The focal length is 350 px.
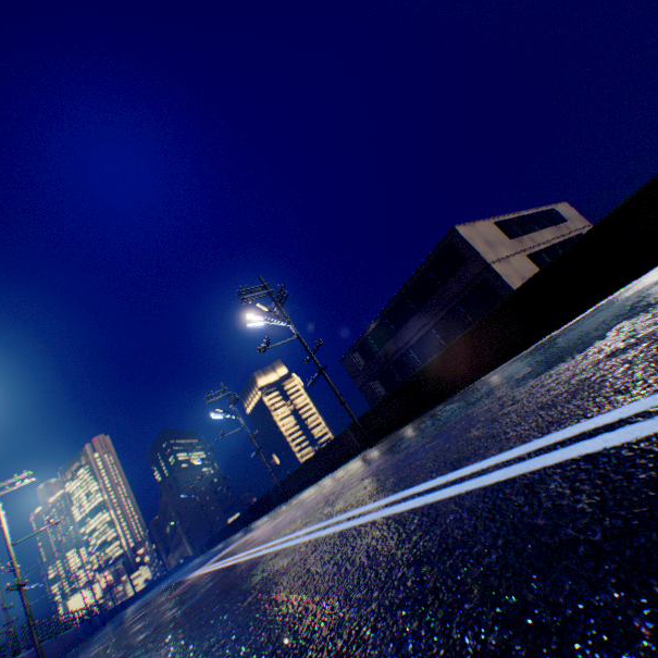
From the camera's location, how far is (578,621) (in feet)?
2.31

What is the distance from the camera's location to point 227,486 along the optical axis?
111 feet

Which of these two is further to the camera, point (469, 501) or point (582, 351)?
point (582, 351)

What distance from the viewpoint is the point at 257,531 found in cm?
1216

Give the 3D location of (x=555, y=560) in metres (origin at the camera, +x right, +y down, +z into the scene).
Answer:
(0.59, 0.61, 0.91)

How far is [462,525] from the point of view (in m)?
1.48

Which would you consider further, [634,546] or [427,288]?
[427,288]

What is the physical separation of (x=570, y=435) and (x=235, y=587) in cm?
391

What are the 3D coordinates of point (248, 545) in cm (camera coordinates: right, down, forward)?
(-200, 536, 856)

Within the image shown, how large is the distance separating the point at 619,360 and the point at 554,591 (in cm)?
206

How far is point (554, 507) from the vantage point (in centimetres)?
116

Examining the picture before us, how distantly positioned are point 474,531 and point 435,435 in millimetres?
3641

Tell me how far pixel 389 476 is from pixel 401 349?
22551mm

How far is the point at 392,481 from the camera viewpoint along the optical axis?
3.67 m

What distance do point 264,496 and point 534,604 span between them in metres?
30.5

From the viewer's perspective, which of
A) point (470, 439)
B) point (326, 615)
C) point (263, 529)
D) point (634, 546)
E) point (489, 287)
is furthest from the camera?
point (489, 287)

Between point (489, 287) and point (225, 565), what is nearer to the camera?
point (225, 565)

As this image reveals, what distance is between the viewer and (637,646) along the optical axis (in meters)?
0.59

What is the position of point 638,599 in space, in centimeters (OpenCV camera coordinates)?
(59, 51, 66)

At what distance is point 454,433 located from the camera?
395 cm

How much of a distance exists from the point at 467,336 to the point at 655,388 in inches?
363

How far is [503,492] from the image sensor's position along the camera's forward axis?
1541 millimetres

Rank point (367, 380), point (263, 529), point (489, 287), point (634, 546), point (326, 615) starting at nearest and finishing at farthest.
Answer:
point (634, 546), point (326, 615), point (263, 529), point (489, 287), point (367, 380)
